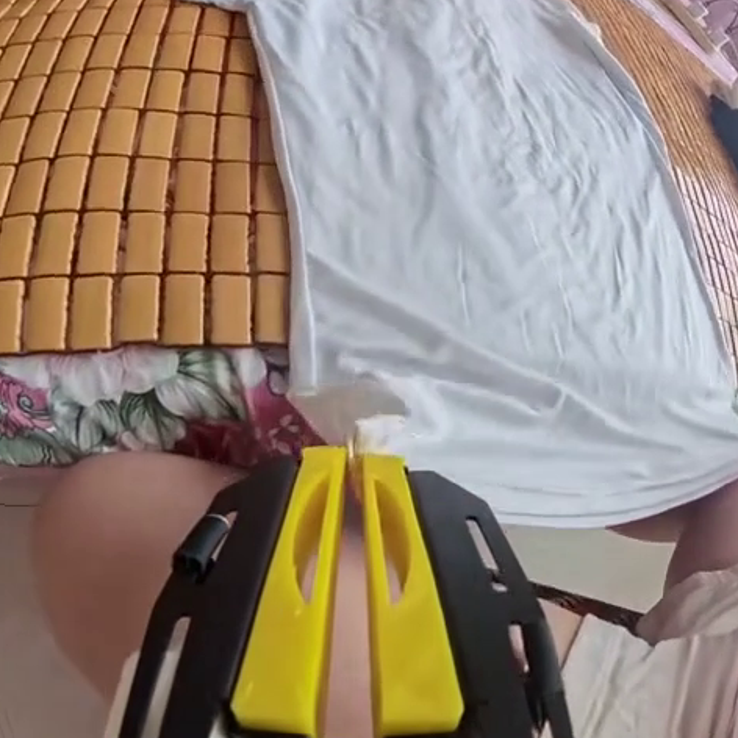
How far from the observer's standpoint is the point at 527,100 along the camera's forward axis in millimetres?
394

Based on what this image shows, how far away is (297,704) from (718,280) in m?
0.635

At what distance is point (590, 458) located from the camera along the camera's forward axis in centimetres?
32.1

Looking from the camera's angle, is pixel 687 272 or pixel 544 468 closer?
pixel 544 468

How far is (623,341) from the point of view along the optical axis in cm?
34.9

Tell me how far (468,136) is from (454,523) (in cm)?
34.8

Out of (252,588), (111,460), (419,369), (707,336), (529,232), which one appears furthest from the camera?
(707,336)

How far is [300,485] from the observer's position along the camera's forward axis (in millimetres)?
102

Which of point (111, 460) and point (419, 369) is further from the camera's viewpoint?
point (419, 369)

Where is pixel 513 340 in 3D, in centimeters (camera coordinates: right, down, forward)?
(10.1, -2.2, 30.2)

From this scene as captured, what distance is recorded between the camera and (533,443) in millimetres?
301

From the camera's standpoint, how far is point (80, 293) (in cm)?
21.4

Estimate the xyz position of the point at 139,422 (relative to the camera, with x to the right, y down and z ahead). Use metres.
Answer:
(-0.129, 0.027, 0.227)

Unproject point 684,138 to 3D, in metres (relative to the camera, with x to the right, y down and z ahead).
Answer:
(0.478, -0.377, 0.540)

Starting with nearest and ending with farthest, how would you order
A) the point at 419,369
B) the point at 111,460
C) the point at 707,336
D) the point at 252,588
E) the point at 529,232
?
1. the point at 252,588
2. the point at 111,460
3. the point at 419,369
4. the point at 529,232
5. the point at 707,336

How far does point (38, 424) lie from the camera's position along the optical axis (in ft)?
0.683

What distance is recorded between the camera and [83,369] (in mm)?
212

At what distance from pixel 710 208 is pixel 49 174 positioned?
2.429ft

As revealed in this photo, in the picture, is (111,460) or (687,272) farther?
(687,272)

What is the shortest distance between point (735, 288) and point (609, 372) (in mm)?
355

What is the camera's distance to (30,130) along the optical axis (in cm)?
22.2

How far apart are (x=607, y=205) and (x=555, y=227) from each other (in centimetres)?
9.6

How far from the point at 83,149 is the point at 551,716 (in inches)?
13.34
